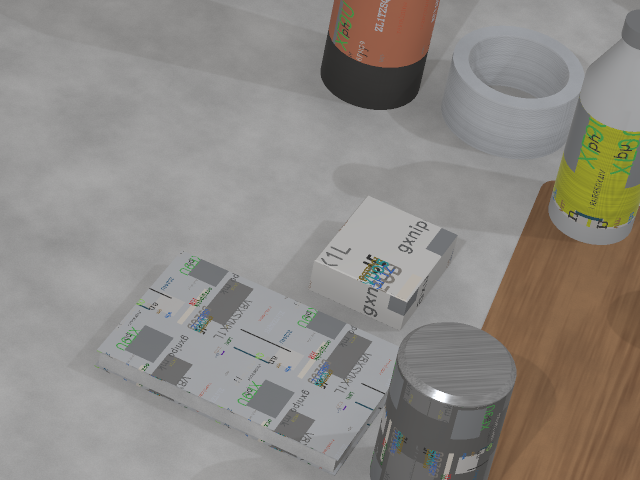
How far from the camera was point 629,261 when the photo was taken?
1934 mm

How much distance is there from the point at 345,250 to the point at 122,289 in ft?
0.505

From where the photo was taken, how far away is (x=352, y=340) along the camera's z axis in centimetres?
180.5

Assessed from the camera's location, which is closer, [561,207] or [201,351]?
[201,351]

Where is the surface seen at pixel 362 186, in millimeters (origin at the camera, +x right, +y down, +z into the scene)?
(30, -38, 1952)

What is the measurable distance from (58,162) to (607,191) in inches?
15.21

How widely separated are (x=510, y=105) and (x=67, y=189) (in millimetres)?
328

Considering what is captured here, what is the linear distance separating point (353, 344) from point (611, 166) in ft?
0.775

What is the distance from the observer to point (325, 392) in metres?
1.763

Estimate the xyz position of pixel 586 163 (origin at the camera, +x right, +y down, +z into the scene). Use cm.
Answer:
(18.6, -5.3, 190.2)

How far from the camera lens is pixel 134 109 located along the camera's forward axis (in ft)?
6.486

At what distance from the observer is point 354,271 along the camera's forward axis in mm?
1838

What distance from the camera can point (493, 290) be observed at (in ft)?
6.196

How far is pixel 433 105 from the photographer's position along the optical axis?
2.037 meters

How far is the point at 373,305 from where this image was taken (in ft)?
6.033

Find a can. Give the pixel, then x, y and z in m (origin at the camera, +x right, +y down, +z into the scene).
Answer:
(444, 405), at (0.075, 0.100, 1.640)

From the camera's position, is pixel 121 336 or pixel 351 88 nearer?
pixel 121 336
